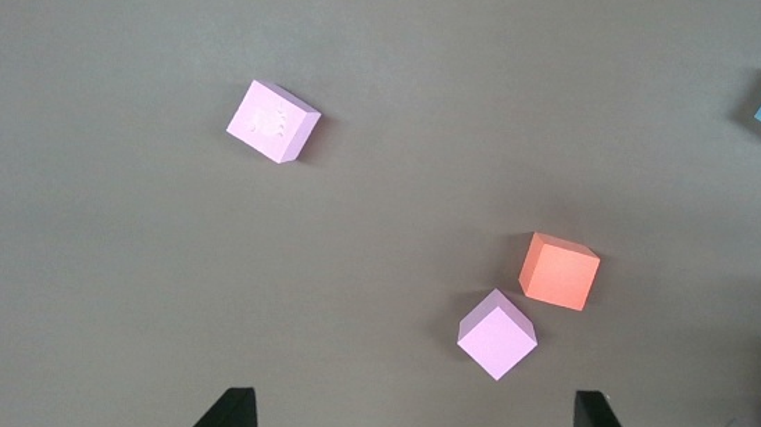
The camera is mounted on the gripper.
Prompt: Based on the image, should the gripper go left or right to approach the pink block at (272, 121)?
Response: Left.

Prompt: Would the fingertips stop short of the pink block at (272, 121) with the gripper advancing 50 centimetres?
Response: No.

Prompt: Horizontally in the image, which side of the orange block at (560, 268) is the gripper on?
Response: Left.

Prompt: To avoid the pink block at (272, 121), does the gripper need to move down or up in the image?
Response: Down.

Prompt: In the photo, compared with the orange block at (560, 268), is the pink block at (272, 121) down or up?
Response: Up.

